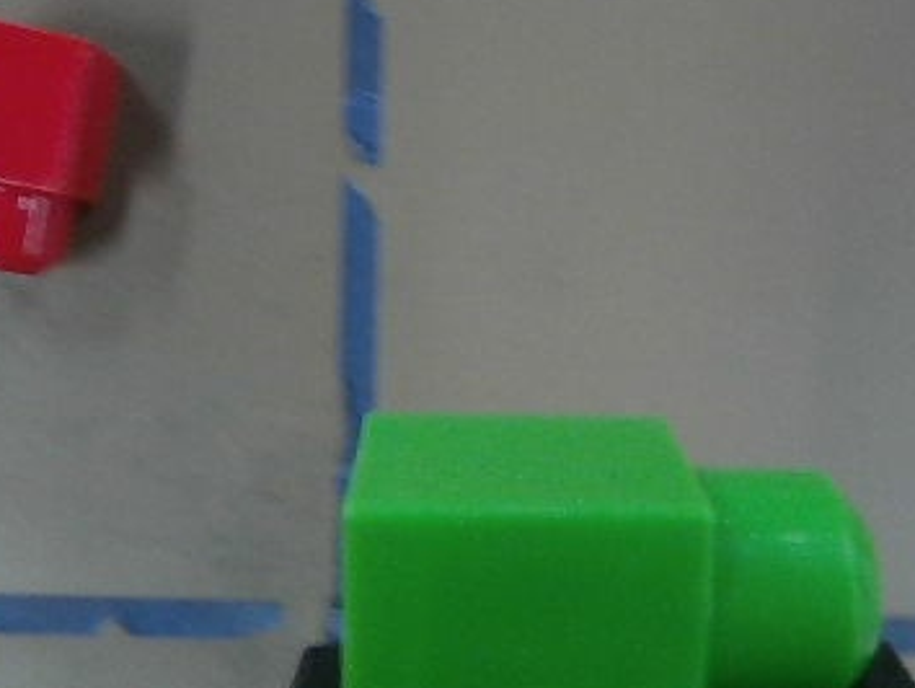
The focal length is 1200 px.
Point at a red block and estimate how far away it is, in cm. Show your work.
Location: (27, 117)
Edges: (2, 267), (41, 32)
Span in the image = sqrt((41 - 2)^2 + (267 - 32)^2) = 238 px
True span ≈ 5.6 cm
Depth = focal length * true span / span in the image = 1200 * 5.6 / 238 = 28.2 cm
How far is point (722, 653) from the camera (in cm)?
12.9
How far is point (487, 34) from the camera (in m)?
0.316
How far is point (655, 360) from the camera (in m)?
0.319
